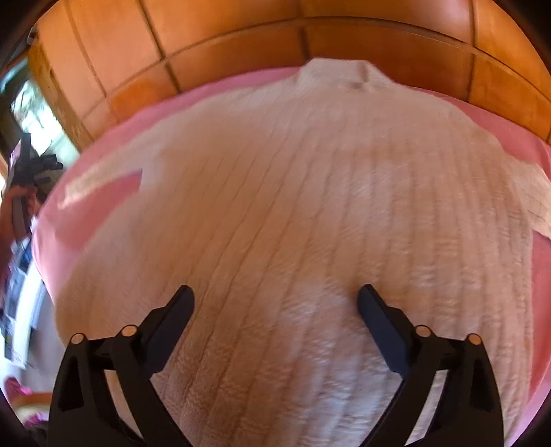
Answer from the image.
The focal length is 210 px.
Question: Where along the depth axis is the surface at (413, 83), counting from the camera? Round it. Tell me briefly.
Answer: Seen from the camera, the surface at (413, 83) lies at a depth of 29 cm.

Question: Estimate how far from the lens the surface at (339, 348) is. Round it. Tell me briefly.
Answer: The surface at (339, 348) is at a depth of 10 cm.

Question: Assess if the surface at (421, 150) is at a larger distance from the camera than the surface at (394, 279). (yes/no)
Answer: yes

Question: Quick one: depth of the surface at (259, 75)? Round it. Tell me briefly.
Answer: Along the camera's viewing axis, the surface at (259, 75) is 35 cm out.

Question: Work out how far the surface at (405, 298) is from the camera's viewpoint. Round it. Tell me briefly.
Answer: Seen from the camera, the surface at (405, 298) lies at a depth of 10 cm.

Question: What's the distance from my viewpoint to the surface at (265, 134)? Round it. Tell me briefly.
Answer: The camera is separated from the surface at (265, 134) by 21 cm.

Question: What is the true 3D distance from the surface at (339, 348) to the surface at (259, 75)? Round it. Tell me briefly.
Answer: distance from the surface at (339, 348) to the surface at (259, 75) is roughly 47 cm

